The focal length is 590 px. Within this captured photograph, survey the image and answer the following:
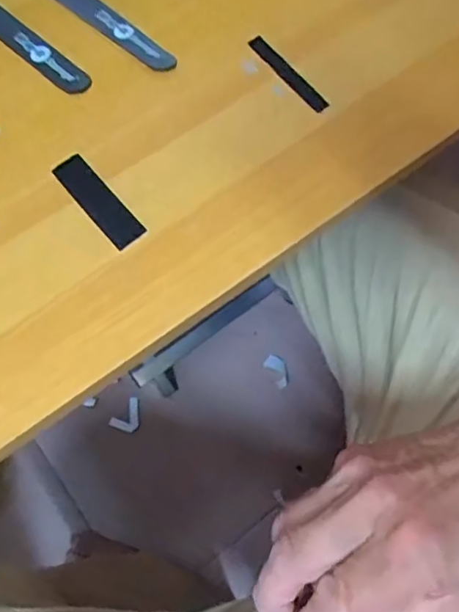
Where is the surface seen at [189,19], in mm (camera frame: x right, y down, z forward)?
(-27, -189, 391)

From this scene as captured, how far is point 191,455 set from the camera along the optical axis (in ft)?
2.56

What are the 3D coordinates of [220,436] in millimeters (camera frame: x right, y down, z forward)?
(-12, 175, 784)

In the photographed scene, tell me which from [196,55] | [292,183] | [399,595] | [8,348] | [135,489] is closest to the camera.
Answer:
[399,595]

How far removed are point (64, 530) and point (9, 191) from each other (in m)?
0.53

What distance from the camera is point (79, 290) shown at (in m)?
0.31

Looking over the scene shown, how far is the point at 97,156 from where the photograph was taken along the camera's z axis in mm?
341

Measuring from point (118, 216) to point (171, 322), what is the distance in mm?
71

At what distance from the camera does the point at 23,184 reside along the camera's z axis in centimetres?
33.4

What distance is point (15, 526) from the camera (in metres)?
0.71

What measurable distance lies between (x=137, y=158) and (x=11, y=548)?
0.56 metres

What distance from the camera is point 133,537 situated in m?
0.74

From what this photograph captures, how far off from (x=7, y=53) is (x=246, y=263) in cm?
20.9

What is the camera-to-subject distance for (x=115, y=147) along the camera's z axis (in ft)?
1.13

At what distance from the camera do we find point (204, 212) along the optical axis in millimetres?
328

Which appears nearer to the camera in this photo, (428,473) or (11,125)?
(428,473)

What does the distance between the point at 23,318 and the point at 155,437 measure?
1.652ft

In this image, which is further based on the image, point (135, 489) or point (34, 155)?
point (135, 489)

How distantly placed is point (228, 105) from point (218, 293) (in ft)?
0.41

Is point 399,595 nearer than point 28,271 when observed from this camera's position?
Yes

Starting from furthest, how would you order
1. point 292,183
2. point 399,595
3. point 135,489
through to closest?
point 135,489 → point 292,183 → point 399,595

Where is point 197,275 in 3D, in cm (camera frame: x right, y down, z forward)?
(-1.7, -1.6, 31.2)

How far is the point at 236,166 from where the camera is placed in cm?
34.0
